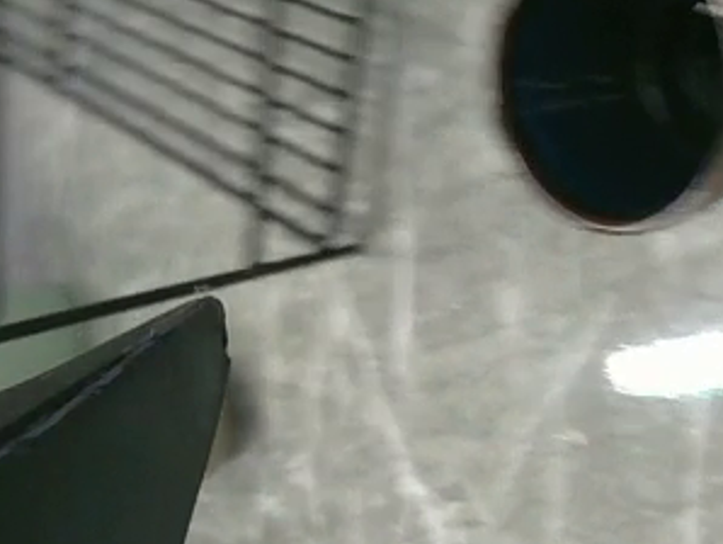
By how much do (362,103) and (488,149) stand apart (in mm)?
62

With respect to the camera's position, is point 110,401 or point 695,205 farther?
point 695,205

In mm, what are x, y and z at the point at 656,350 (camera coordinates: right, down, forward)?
(90, 24, 283)

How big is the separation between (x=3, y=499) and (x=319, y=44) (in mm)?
291

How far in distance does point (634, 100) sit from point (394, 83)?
136 mm

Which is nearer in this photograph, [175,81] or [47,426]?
[47,426]

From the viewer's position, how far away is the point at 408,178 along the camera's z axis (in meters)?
0.347

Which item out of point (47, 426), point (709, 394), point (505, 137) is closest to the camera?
point (47, 426)

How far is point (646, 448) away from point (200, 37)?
257 millimetres

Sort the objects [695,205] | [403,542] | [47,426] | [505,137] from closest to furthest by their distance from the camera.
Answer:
1. [47,426]
2. [695,205]
3. [505,137]
4. [403,542]

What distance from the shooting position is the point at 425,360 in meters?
0.362

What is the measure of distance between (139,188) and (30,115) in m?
0.112

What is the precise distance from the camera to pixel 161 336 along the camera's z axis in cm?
13.2

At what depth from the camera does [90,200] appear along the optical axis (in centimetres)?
52.8

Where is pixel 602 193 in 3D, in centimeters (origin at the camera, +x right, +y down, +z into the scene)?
(5.2, -1.7, 20.0)

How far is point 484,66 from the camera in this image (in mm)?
308

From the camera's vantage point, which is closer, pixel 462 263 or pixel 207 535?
pixel 462 263

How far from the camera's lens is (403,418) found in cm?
38.0

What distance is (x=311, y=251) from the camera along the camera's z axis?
0.399 meters

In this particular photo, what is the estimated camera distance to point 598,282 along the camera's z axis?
294 millimetres

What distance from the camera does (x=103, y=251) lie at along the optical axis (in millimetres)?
531

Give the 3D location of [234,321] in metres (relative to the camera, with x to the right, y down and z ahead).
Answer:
(-0.056, 0.022, 0.453)

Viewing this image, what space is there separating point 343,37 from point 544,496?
0.594 feet
